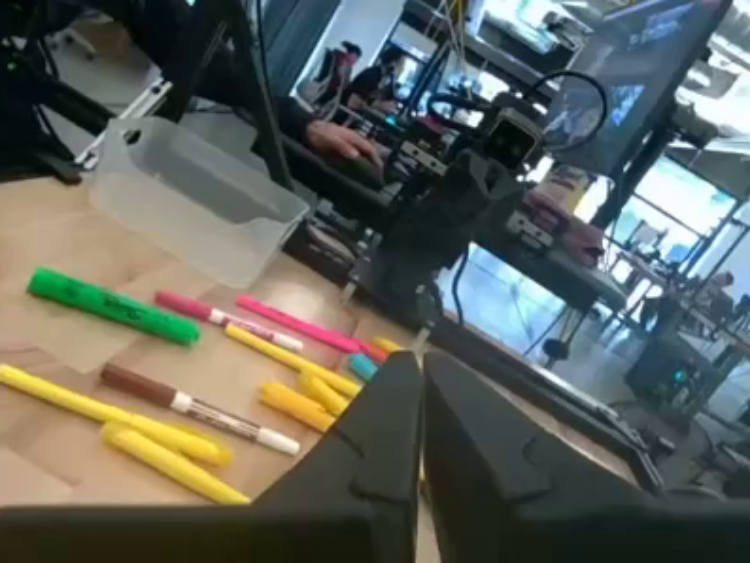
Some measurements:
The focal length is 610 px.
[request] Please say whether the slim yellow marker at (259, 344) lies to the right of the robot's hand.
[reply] No
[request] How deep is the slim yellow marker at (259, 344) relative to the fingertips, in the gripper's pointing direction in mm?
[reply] 365mm
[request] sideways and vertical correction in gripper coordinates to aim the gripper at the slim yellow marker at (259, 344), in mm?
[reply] Left: 100mm / down: 181mm
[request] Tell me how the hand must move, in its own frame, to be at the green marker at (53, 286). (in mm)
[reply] Left: 223mm / down: 98mm / forward: 289mm
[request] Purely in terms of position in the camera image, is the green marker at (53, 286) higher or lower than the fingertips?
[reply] Higher
